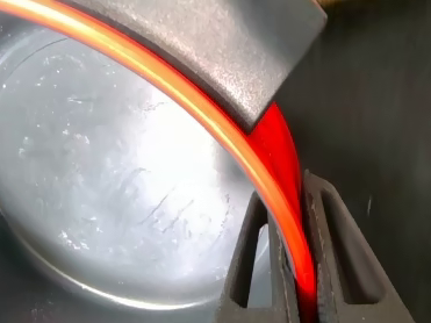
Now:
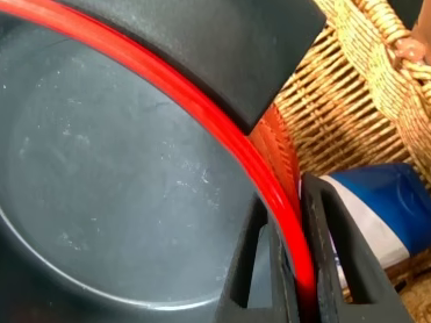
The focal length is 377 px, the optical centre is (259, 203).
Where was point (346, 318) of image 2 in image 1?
on the gripper
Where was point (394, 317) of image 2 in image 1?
on the gripper
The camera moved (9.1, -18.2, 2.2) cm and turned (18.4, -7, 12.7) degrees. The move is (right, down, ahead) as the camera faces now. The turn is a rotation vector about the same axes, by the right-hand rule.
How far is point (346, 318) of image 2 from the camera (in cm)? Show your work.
In image 1: it moves with the camera, so can't triangulate
Depth ≈ 7.6 cm
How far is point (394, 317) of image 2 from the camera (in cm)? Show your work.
In image 1: it moves with the camera, so can't triangulate
Depth ≈ 7.6 cm
